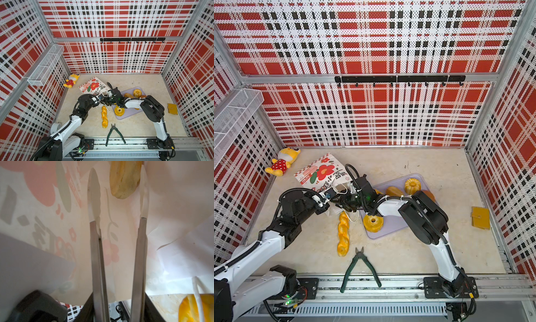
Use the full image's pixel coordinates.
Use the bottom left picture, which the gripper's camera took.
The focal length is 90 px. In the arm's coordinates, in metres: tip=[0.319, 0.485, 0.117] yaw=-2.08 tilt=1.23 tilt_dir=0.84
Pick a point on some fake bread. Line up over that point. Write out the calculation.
Fake bread: pixel (124, 179)
Going straight down, the gripper lands at: (116, 294)
Offset right in the picture ≈ -0.076 m, ignoring height (the point only appears right of the landing spot because of the viewpoint)
Offset up in the picture ≈ 0.125 m
Picture right, in the arm's axes = (cos(yaw), sin(yaw)) = (cos(-2.08), sin(-2.08)) = (-0.487, -0.873)
Picture up, in the arm's axes = (-sin(yaw), cos(yaw)) = (0.873, -0.487)
Move = offset right · picture right + offset up · picture up = -0.076 · (-0.487, -0.873) + 0.125 · (0.873, -0.487) = (0.146, 0.005) m
New position = tip + move = (0.319, 0.485) + (0.146, 0.005) = (0.465, 0.490) m
Length of the move = √(0.146² + 0.005²) = 0.146 m
Lined up already (within 0.02 m)? 0.146 ≥ 0.02, so no
